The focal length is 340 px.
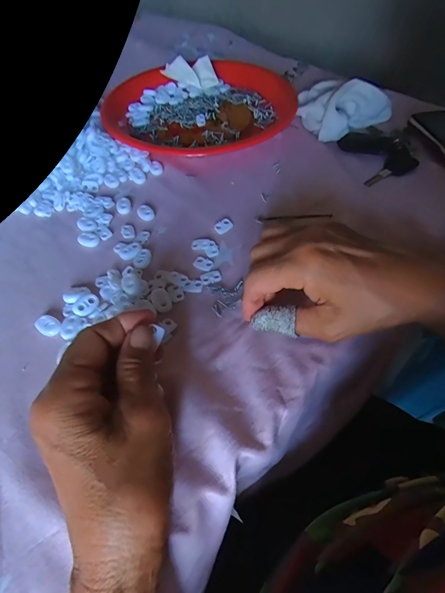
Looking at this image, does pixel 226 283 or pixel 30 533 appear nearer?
pixel 30 533

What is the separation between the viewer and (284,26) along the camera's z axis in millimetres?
842

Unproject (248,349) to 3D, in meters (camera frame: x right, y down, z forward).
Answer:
(0.020, 0.040, 0.257)

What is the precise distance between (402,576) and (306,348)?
13.7 centimetres

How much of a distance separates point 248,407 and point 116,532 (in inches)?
4.50

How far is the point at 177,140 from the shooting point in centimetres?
43.4

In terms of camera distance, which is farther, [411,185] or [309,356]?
[411,185]

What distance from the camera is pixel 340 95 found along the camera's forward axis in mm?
394

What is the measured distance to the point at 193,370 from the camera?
9.73 inches

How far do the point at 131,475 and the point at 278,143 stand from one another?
0.404 meters

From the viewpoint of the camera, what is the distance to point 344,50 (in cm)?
79.0

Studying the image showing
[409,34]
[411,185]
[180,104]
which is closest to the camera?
[411,185]

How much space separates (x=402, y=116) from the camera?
1.440 feet

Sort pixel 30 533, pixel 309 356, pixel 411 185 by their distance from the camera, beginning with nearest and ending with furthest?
1. pixel 30 533
2. pixel 309 356
3. pixel 411 185

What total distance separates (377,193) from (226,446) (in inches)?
11.95

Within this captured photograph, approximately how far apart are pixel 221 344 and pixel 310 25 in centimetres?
87.4

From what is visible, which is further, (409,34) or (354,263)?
(409,34)

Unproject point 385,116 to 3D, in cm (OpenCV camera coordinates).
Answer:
(21.2, -23.3, 43.8)

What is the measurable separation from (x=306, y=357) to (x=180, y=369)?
0.311ft

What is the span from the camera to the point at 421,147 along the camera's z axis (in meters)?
0.395

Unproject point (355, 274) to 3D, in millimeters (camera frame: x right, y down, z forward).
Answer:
(83, -14, 210)

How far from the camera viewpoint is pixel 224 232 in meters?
0.336

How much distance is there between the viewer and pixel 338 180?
0.371 meters
